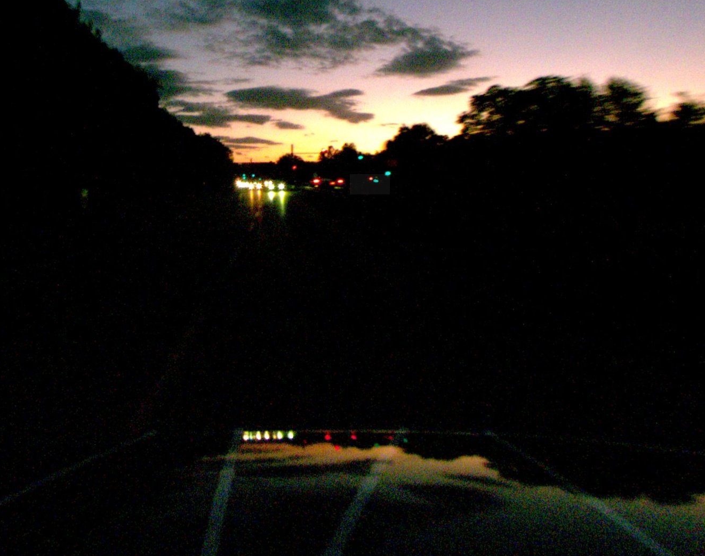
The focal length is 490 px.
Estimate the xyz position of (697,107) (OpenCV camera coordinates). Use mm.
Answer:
(28984, -14769, 48683)

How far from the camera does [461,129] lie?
6220cm

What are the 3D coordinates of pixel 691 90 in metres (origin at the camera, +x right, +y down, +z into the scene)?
(28.11, -16.05, 47.67)

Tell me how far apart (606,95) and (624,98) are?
273 cm

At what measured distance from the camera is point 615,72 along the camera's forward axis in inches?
2103

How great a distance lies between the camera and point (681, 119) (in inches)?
1900

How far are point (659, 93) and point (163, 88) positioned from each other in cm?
5218

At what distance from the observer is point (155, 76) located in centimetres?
5528

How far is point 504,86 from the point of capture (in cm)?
6012

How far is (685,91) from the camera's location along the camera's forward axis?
48.3 m

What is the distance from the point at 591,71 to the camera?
57.4 metres

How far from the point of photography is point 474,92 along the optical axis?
62.1 meters

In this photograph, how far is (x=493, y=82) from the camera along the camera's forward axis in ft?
205

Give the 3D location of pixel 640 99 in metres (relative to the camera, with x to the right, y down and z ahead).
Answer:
(26.37, -16.83, 51.79)
